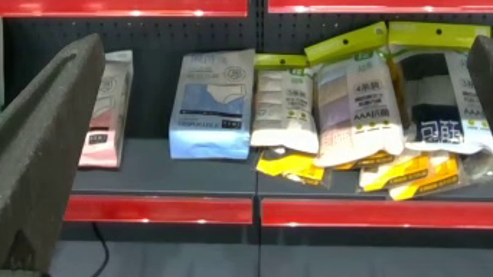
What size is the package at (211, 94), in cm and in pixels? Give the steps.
True size ≈ 17.5 cm
Edges: (209, 158), (213, 52)
Size in the image = √((213 − 209)² + (158 − 52)²) = 106 px
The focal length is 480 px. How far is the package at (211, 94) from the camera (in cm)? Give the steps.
Depth = focal length × true size ÷ size in the image = 480 × 17.5 ÷ 106 = 79.2 cm
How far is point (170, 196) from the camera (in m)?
0.690
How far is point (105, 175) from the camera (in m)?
0.709
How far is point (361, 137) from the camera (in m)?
0.665
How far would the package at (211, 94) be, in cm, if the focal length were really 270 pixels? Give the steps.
Depth = focal length × true size ÷ size in the image = 270 × 17.5 ÷ 106 = 44.6 cm
